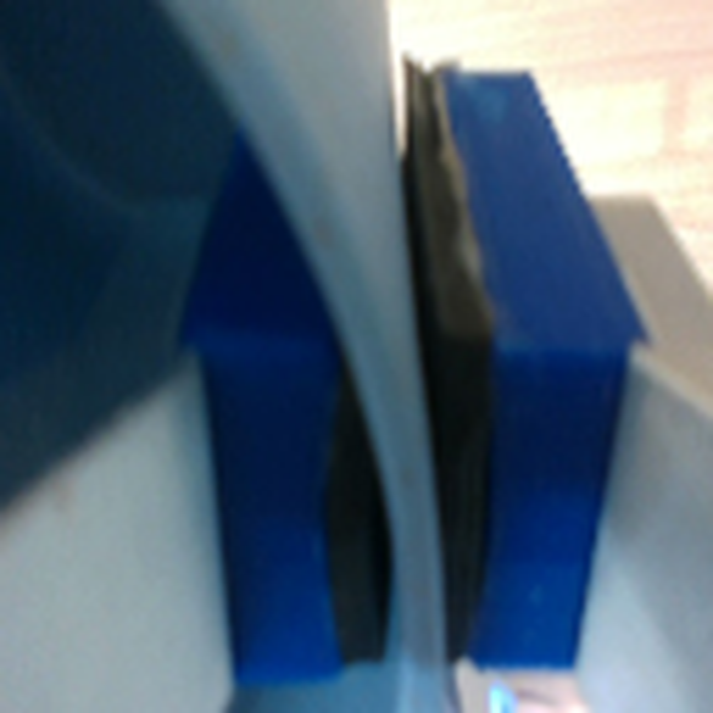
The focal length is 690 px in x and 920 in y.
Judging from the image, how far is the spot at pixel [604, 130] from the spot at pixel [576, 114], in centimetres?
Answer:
1.9 cm
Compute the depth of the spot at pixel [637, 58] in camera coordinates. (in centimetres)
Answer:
40.2 cm
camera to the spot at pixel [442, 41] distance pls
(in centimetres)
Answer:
40.6 cm
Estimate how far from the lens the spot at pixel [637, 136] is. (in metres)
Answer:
0.420 m
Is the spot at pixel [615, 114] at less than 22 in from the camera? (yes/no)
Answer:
yes
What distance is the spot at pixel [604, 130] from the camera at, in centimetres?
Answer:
41.9 cm
